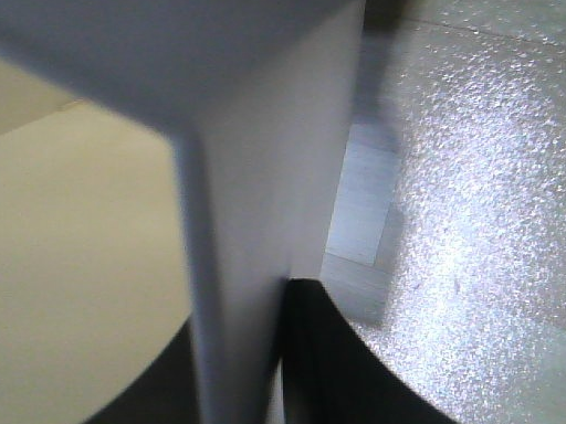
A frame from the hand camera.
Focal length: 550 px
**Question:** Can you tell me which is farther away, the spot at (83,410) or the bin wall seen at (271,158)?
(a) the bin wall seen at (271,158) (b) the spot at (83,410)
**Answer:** b

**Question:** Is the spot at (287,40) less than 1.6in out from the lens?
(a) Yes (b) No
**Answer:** b

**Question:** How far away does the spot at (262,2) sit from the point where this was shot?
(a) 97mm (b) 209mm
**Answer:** a

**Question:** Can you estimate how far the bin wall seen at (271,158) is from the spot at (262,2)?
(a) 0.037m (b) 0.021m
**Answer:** a

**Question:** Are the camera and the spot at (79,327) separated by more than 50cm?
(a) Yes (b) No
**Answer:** b

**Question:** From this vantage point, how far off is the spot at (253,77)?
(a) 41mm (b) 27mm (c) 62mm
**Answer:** c

